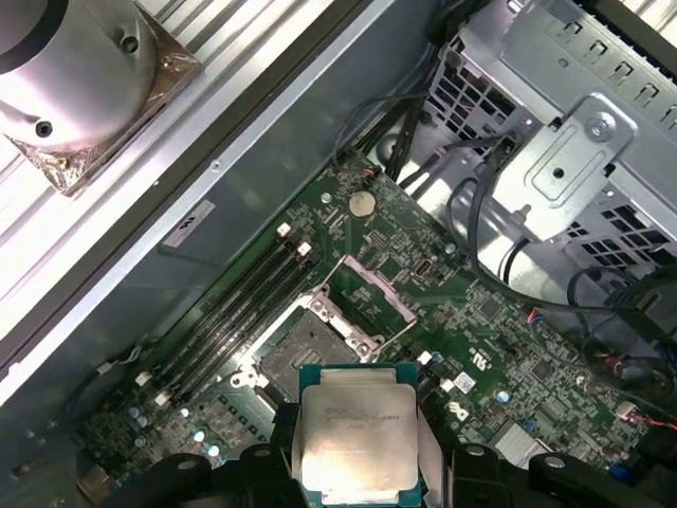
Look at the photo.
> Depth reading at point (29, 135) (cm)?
32.3
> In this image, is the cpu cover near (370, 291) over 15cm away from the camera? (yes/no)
yes
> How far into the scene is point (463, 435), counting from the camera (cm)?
30.4
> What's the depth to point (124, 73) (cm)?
31.6
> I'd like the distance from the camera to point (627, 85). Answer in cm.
23.7
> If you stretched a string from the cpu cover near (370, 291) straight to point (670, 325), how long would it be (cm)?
18.2
